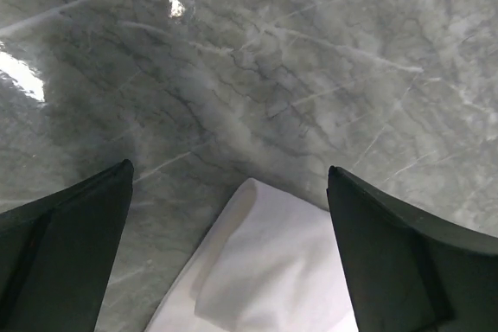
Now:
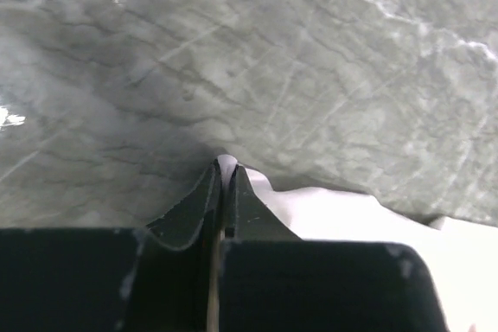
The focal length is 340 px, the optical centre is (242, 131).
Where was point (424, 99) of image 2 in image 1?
[481, 176]
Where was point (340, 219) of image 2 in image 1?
hidden
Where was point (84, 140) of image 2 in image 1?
[222, 151]
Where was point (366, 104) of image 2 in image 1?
[431, 169]
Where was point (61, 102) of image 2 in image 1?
[218, 120]
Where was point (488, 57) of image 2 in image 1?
out of view
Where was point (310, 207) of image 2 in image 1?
hidden
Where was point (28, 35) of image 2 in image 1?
[215, 70]
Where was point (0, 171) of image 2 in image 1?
[162, 161]
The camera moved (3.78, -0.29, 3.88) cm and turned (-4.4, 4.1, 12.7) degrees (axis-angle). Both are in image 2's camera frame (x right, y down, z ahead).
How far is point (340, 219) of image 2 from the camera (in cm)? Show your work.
Same point in image 1: hidden, so can't triangulate
Depth by eye ≈ 19.4 cm
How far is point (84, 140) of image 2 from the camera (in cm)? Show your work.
Same point in image 1: (222, 151)
Lens distortion: small
With the camera's turn undone = (222, 151) rotated by (4.4, -4.1, -12.7) degrees = (200, 132)
Shift in x = 200 - 84 = 116 px
Pixels from centre = 200 - 242 = -42 px
Depth = (focal length * move right - pixels from centre * move ahead) / shift = (340 * 3.78 - (-42) * 3.88) / 116 = (1285.2 - (-162.96)) / 116 = 1448.16 / 116 = 12.5 cm
